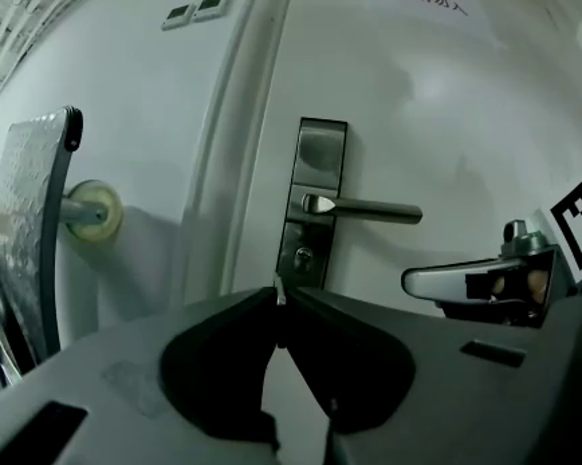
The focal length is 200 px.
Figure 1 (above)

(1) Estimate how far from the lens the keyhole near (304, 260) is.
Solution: about 273 millimeters
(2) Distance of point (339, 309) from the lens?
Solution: about 84 millimeters
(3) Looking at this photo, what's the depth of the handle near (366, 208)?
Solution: about 208 millimeters
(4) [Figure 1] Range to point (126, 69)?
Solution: about 328 millimeters
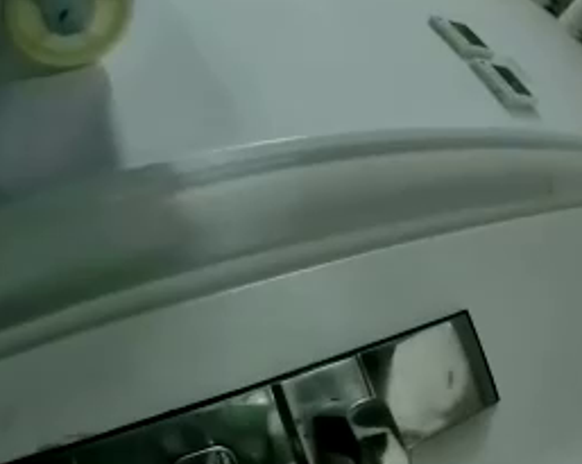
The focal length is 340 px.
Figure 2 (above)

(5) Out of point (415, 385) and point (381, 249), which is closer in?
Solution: point (415, 385)
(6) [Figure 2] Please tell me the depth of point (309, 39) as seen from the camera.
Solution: about 413 millimeters
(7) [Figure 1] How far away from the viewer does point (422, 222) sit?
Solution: about 261 millimeters
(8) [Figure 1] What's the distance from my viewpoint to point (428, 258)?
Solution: about 265 millimeters
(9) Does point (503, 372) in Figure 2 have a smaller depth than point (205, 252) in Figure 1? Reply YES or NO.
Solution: YES
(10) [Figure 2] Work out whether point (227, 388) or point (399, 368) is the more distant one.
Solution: point (399, 368)
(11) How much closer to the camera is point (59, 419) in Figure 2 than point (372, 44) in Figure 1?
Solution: 102 millimeters
